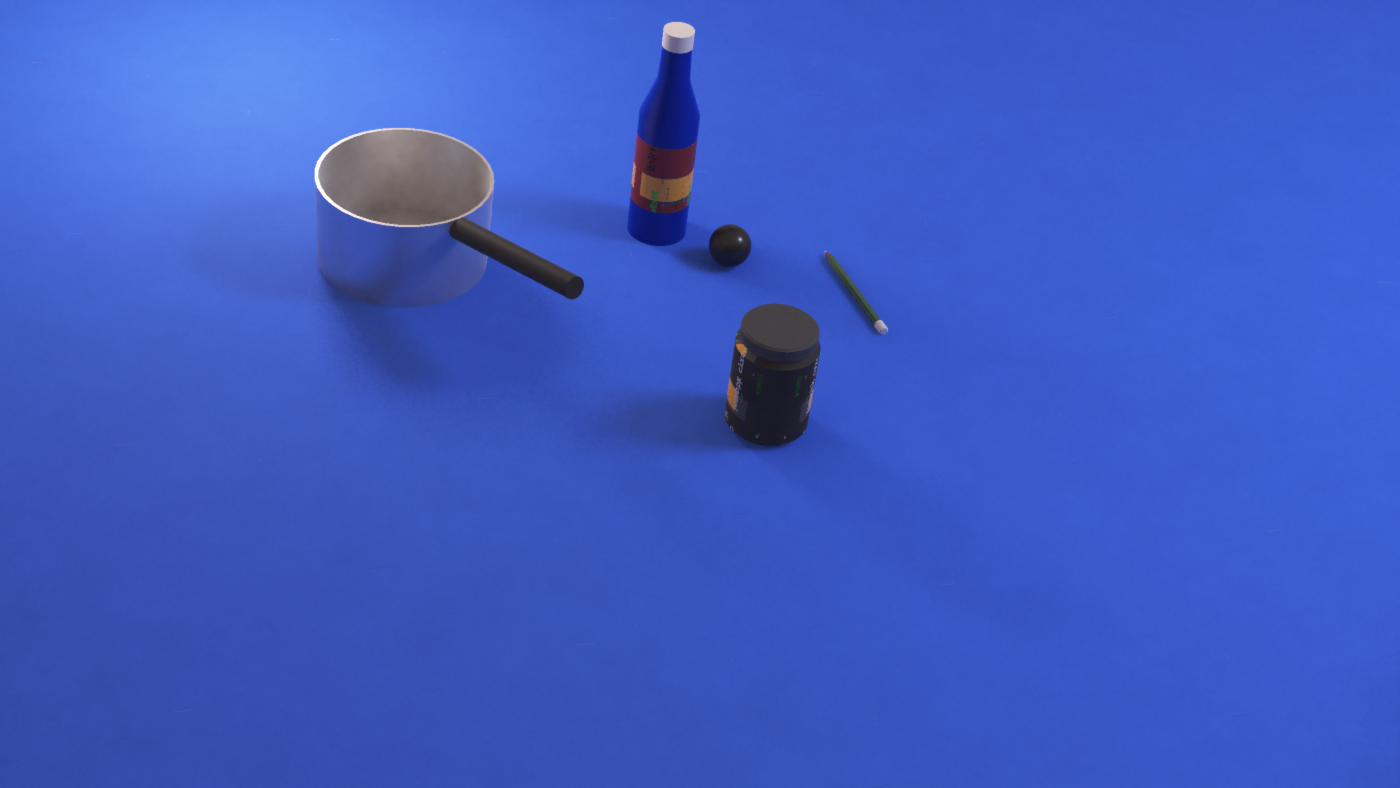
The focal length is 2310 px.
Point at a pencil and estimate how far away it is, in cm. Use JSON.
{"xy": [856, 294], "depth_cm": 227.7}
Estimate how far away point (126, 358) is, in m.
2.092
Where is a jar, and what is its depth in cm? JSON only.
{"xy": [773, 374], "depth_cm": 203.3}
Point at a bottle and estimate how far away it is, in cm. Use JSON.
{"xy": [666, 145], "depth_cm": 224.5}
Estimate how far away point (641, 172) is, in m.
2.276
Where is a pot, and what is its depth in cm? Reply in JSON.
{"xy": [414, 195], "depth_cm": 230.9}
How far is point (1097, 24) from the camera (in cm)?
278.1
